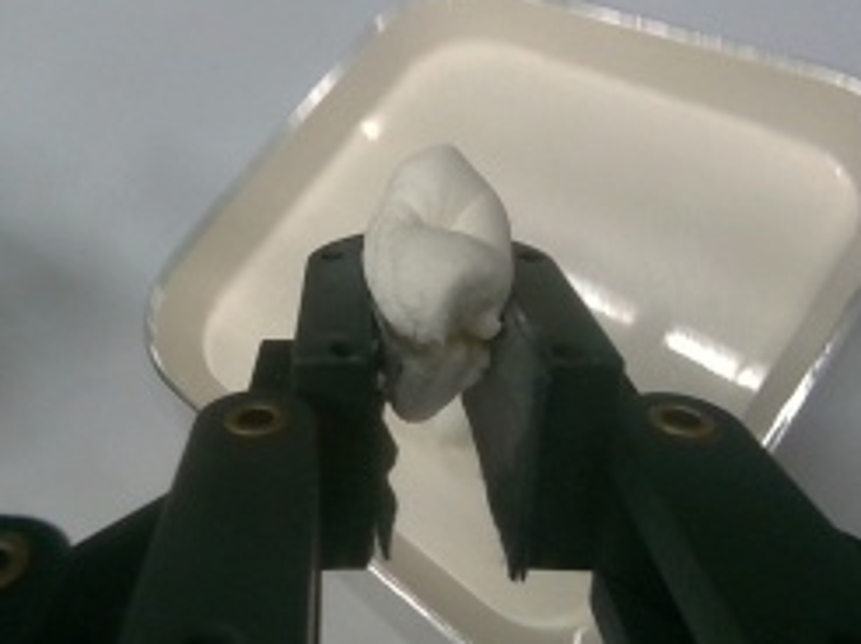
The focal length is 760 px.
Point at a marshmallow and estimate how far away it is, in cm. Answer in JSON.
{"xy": [439, 267], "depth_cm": 8.9}
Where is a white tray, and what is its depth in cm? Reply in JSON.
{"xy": [701, 166], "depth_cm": 19.3}
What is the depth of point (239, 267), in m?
0.23
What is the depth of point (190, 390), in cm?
19.9
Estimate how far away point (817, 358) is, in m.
0.14
